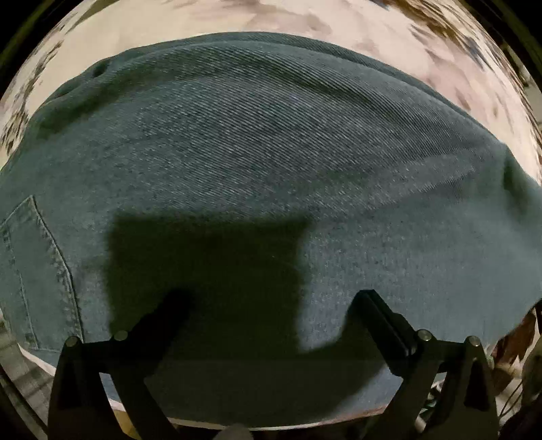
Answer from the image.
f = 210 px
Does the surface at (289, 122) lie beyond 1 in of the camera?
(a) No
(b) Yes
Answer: (b)
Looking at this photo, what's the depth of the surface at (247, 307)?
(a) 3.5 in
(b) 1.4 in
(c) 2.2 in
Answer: (a)
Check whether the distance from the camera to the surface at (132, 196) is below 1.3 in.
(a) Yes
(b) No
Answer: (b)
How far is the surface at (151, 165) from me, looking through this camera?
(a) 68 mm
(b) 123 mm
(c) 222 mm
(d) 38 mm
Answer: (a)
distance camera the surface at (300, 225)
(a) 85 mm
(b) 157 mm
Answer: (a)
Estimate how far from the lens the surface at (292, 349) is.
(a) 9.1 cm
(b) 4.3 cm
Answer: (a)
